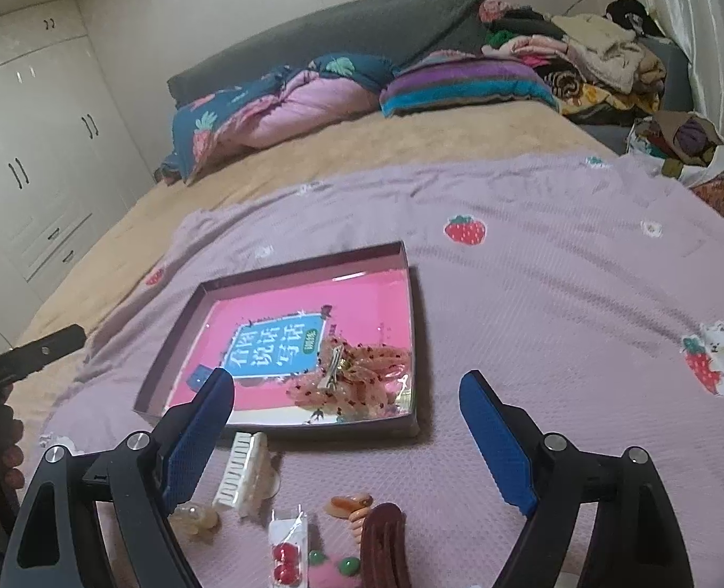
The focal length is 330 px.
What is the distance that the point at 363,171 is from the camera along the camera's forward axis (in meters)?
0.675

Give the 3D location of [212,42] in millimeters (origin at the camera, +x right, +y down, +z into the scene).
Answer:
(-1015, -1756, 1598)

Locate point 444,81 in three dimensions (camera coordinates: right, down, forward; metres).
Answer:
(0.288, -0.713, 0.910)

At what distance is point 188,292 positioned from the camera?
483 mm

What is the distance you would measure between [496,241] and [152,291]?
0.579 meters

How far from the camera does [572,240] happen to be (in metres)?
0.345

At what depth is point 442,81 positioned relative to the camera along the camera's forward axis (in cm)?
91.3

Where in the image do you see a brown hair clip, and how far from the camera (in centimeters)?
(387,562), 16.4 centimeters

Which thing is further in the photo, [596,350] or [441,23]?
[441,23]

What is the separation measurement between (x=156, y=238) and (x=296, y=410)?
81.8cm

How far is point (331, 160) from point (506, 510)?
837 millimetres

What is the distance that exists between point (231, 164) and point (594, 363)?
4.447 ft

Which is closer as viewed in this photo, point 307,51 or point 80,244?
point 307,51

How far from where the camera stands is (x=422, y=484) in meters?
0.211

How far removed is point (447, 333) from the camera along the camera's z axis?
0.310 meters

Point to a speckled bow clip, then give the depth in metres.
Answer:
[350, 376], 0.269 metres

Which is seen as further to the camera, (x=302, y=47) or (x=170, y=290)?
(x=302, y=47)

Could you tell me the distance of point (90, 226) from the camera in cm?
177.8

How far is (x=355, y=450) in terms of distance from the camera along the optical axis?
247 mm
